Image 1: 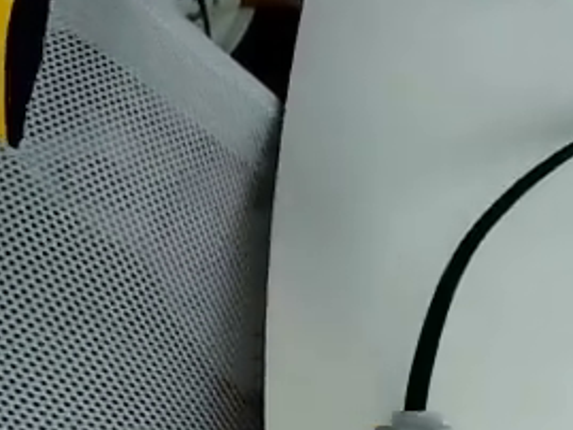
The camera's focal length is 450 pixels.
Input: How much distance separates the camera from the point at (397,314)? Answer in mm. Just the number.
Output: 184
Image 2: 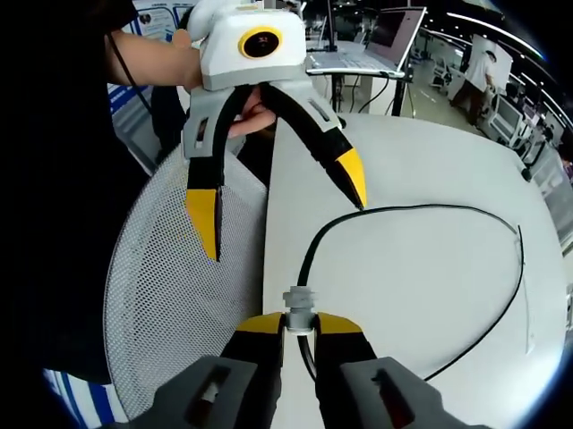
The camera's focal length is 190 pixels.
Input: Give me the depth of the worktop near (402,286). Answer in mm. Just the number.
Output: 230
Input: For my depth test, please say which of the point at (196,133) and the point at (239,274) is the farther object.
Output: point at (239,274)
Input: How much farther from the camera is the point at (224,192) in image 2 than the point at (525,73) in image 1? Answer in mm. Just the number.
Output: 36
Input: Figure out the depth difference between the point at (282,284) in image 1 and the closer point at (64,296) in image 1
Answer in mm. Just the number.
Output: 33
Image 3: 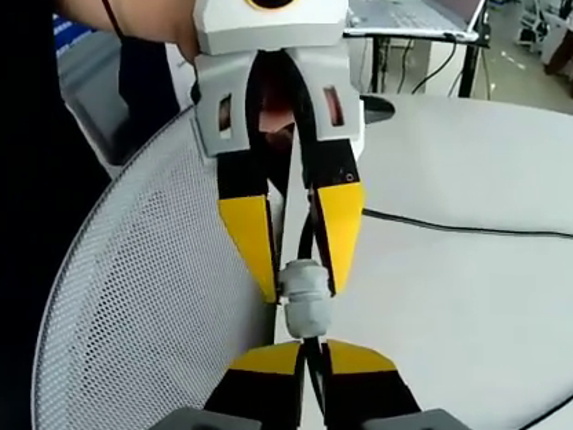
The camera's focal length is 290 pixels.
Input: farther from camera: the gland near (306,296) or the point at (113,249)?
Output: point at (113,249)
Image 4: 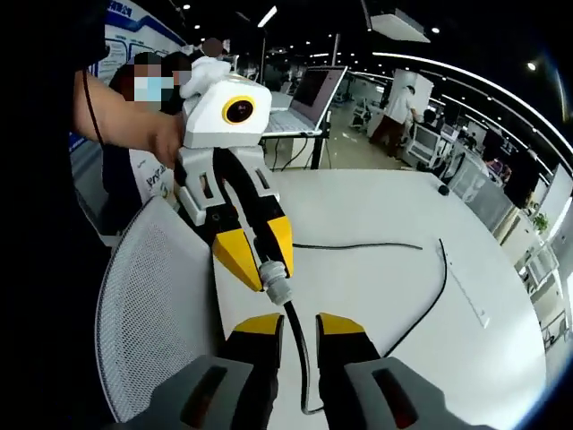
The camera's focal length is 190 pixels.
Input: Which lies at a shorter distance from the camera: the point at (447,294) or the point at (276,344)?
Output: point at (276,344)
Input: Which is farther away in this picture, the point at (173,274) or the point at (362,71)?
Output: point at (362,71)
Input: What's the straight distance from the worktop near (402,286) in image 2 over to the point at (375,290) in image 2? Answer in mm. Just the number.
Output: 45
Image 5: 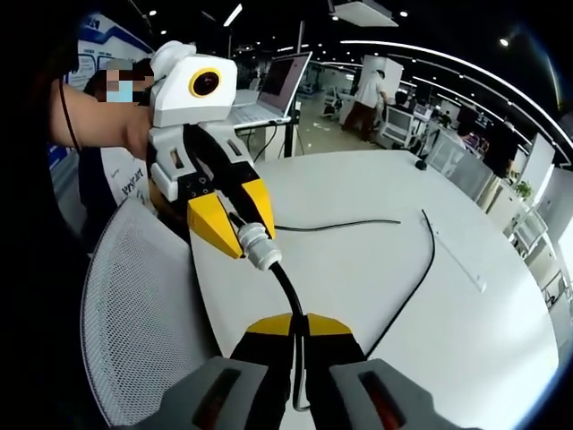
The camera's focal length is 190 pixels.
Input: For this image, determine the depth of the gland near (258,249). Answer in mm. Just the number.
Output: 117
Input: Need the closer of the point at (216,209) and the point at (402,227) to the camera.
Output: point at (216,209)
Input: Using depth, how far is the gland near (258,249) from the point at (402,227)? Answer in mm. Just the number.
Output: 457
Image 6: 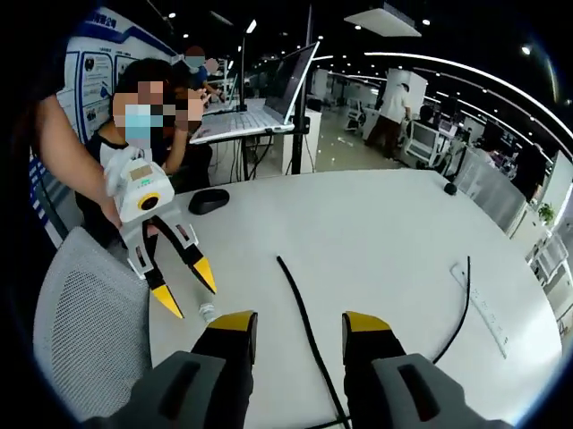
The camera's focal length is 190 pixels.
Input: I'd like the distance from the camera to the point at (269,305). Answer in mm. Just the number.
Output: 255
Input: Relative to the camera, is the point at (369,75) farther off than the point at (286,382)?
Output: yes
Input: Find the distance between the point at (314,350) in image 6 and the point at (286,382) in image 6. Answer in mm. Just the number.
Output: 58
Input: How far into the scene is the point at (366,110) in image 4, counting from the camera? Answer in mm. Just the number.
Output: 3510
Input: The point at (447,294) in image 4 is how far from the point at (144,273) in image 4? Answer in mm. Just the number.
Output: 626
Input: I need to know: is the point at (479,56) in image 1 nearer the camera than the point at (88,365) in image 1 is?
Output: no
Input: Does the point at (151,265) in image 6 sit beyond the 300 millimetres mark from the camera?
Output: no
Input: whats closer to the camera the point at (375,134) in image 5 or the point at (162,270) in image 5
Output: point at (162,270) in image 5
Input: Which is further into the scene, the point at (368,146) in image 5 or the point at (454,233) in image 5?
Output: point at (368,146) in image 5
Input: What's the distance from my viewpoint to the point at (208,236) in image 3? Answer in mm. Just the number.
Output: 282
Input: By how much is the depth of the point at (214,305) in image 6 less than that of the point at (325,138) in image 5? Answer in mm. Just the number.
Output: 2718
